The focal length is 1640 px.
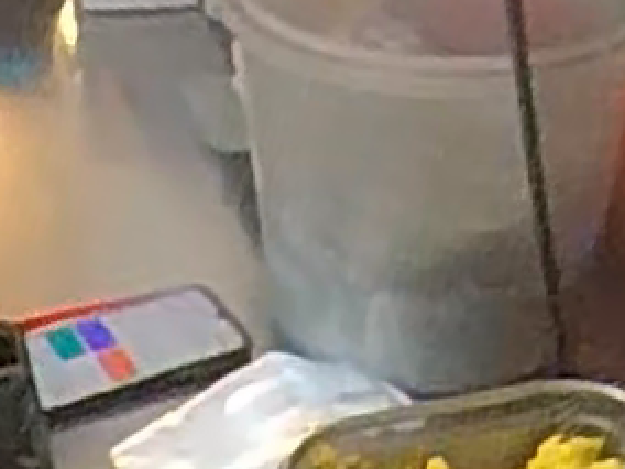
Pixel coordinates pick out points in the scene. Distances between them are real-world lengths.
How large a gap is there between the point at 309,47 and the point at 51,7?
564mm

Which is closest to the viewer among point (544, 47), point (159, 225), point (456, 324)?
point (544, 47)

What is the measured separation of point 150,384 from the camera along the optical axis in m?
0.953

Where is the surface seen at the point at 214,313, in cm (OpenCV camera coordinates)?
(-5.8, 4.7, 97.8)

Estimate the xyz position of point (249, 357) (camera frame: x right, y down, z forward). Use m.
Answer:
(-0.037, 0.072, 0.964)

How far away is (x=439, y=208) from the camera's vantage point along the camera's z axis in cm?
89.2

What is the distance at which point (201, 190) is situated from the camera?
124.8 cm

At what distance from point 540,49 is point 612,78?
0.049 metres

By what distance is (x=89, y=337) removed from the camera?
39.21 inches

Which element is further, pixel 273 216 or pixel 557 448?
pixel 273 216

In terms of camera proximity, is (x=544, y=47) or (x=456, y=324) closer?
(x=544, y=47)

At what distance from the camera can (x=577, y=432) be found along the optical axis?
85.0cm

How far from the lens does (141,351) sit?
3.228ft

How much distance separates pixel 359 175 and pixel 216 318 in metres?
0.138

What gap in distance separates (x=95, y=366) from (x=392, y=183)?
0.222 m

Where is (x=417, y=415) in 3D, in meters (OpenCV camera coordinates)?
(0.054, 0.094, 0.850)

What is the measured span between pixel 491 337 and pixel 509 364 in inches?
0.73

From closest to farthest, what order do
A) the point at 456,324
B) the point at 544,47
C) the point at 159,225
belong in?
1. the point at 544,47
2. the point at 456,324
3. the point at 159,225

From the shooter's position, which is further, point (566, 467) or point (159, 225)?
point (159, 225)

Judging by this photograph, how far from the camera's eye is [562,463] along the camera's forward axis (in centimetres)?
84.6

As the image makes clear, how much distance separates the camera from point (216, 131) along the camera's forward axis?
120.8 cm

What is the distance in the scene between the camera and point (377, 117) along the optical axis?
0.876 m

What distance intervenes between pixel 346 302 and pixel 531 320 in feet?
0.347
